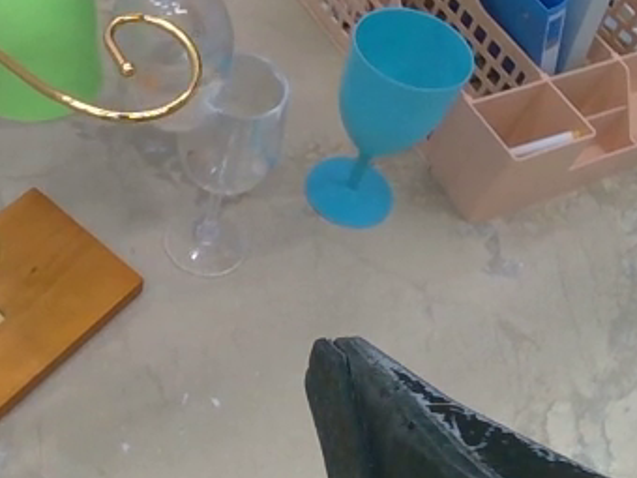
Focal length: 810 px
Between pixel column 139, row 218 and pixel column 75, row 19, the one closer to the camera is pixel column 75, row 19.
Pixel column 581, row 394 sits 648 mm from the camera.
The photo places pixel column 8, row 244 at a depth of 572 mm.
